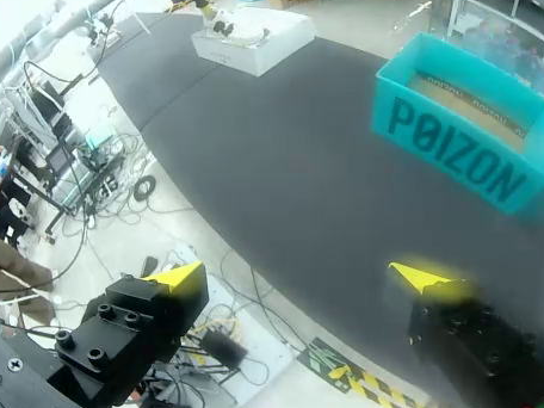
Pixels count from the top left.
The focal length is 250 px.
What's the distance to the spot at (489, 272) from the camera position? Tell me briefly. About 0.336 m.
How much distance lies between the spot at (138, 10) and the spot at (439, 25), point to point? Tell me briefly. Around 4.788 m, point to point.
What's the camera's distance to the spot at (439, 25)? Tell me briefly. Around 1.866 m.
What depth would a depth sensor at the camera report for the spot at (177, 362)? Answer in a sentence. The spot at (177, 362) sits about 0.955 m away.
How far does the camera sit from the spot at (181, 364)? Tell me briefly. 0.941 m, roughly.
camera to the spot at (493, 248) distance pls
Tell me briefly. Close to 0.350 m.
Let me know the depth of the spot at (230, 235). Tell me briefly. 0.497 m.
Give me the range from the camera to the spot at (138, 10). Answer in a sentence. The camera is 3.043 m from the spot at (138, 10).
